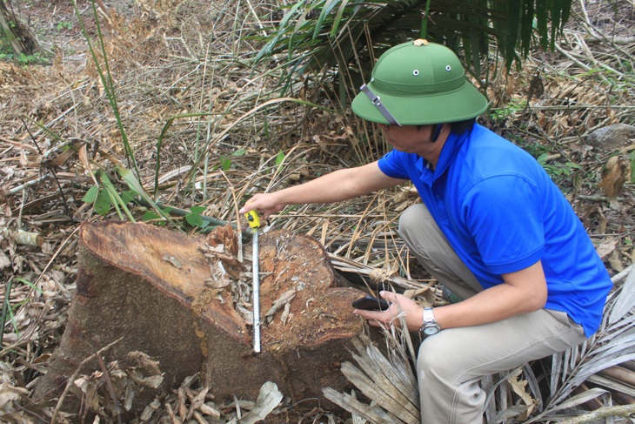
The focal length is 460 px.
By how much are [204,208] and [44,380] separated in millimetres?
1255

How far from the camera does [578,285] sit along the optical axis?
170 cm

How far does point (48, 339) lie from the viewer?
7.40 feet

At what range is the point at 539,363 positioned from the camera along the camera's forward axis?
2066mm

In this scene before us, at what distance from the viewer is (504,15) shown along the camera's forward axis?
277 centimetres

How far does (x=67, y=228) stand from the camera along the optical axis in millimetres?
2949

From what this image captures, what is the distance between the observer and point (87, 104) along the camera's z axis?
490cm

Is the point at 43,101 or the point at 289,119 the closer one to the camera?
the point at 289,119

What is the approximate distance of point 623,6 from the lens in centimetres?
536

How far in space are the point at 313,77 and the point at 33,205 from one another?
221 centimetres

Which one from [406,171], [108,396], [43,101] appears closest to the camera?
[108,396]

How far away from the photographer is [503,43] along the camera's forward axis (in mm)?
3031

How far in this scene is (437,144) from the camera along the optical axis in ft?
5.39

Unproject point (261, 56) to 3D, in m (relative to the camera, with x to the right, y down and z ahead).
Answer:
(-0.40, -1.11, 3.31)

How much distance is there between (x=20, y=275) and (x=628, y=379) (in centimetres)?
306

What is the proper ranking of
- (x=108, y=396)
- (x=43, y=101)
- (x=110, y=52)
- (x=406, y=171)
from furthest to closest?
(x=110, y=52) → (x=43, y=101) → (x=406, y=171) → (x=108, y=396)

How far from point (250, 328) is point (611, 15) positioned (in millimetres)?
5679

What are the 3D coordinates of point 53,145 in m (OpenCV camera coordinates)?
(-1.74, -0.44, 3.05)

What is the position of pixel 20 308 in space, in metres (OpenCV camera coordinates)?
(-1.56, 0.51, 2.43)

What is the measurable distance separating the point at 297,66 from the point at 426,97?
83.1 inches

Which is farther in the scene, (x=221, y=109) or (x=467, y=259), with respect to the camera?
(x=221, y=109)

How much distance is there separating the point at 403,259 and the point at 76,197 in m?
2.17

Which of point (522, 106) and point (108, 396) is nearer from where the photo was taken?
point (108, 396)
